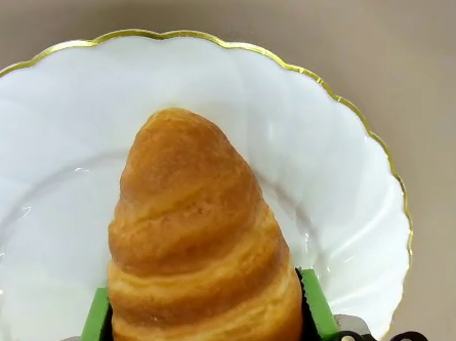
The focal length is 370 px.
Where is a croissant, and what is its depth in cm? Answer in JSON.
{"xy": [196, 249], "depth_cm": 10.0}
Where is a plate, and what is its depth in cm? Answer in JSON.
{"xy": [2, 176], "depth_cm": 11.8}
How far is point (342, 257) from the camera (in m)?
0.141
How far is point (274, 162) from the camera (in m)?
0.123
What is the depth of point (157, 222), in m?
0.100
